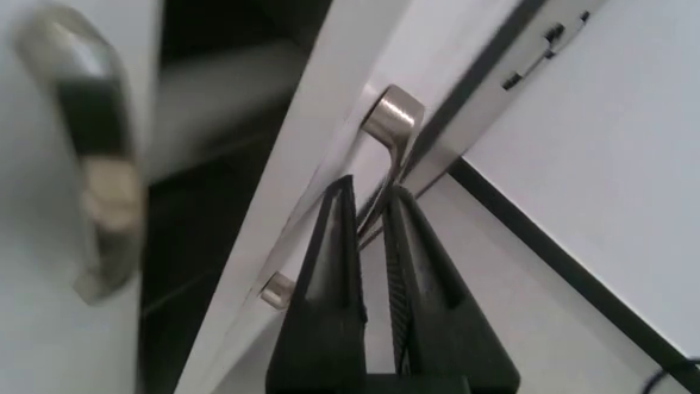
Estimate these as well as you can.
**Question:** I'm checking: pixel 622,163 further than 100 cm from the camera?
**Answer:** no

**Question:** Give me the range from the camera to pixel 600,392. Report lengths in cm.
**Answer:** 79.7 cm

**Question:** In this image, which is closer: pixel 607,149 or pixel 500,154?
**Answer:** pixel 607,149

**Question:** Please report the distance between the lens and pixel 658,158. Report lengths in cm.
**Answer:** 73.6 cm

**Question:** Estimate the distance between the camera and pixel 562,200. Report lengths in cm.
**Answer:** 86.0 cm

**Question:** From the camera, how far is pixel 607,241? Report lengths in cm.
**Answer:** 83.5 cm

